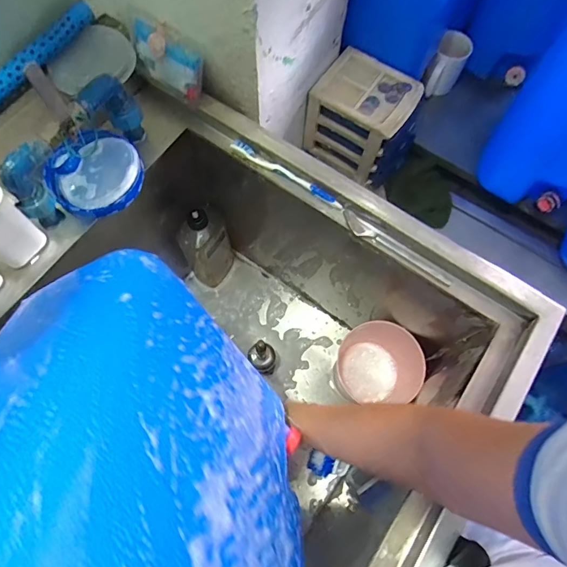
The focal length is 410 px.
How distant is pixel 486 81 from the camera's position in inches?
37.21

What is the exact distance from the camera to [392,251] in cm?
55.2

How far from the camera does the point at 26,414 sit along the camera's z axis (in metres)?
0.23

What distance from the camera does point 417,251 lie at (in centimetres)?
53.9

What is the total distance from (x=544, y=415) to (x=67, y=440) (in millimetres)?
1055

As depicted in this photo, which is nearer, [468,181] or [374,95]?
[374,95]

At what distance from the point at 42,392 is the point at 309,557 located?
29.20 inches

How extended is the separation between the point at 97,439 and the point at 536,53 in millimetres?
1027

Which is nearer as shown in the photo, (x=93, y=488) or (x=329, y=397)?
(x=93, y=488)

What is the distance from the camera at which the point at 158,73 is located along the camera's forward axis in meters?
0.58

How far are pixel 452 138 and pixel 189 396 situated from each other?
104.5 centimetres

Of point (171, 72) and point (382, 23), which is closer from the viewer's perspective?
point (171, 72)

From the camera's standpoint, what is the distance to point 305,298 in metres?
0.95

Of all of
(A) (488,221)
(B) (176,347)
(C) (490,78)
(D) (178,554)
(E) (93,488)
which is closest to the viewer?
(E) (93,488)

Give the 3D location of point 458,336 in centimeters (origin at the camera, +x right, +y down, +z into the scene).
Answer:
(26.5, 8.1, 62.4)

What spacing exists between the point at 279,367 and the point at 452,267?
47.4 centimetres

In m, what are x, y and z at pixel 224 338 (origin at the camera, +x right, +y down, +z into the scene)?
(-0.059, 0.055, 0.418)

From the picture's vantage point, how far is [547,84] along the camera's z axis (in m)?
0.82

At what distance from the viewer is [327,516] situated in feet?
2.65

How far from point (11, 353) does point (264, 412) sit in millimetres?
233

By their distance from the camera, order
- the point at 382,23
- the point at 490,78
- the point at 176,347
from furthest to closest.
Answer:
1. the point at 490,78
2. the point at 382,23
3. the point at 176,347

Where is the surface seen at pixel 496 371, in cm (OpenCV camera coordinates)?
(25.9, 10.6, 49.9)

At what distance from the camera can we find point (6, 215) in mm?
457
